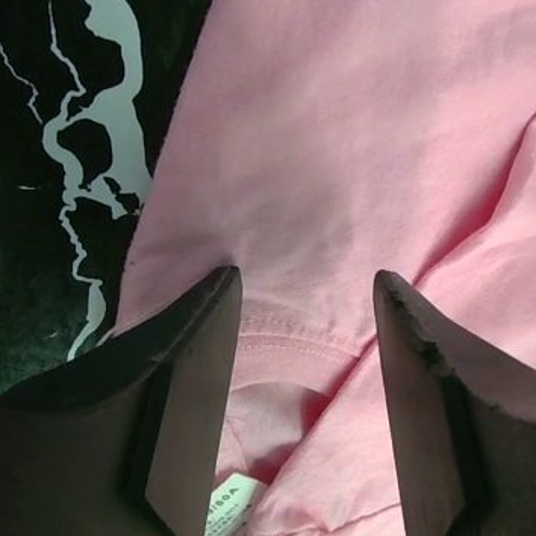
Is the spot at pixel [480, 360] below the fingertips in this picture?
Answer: Yes.
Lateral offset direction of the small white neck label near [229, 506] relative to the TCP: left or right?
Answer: Left.
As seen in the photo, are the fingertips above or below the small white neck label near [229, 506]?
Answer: Above.
